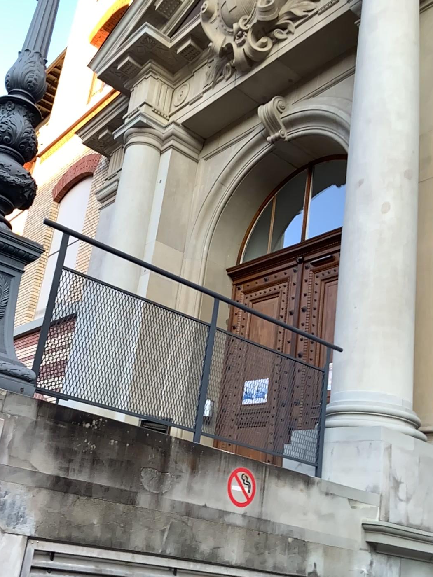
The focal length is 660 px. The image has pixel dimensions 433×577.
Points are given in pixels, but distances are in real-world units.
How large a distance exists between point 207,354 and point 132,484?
1.17m

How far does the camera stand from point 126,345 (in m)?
3.60

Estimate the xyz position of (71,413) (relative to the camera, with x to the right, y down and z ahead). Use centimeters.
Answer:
(-64, 55, 284)

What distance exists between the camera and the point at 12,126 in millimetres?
3259

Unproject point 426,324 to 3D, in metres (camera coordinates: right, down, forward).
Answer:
(1.58, 0.27, 4.99)

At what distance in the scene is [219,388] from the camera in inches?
157

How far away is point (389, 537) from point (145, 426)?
77.1 inches

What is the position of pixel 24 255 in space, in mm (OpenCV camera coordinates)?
(-905, -152, 3078)

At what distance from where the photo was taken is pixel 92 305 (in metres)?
3.51

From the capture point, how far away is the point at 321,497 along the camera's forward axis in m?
3.78

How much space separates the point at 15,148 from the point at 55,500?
5.60 ft

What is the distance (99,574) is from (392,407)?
254 centimetres

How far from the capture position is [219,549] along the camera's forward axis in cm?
325

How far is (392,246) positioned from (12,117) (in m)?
2.99

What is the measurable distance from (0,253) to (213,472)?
4.93 ft

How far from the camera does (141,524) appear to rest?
2979 mm

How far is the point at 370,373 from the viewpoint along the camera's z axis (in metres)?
4.76

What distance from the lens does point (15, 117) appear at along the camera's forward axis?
10.8ft

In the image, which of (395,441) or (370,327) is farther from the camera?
(370,327)
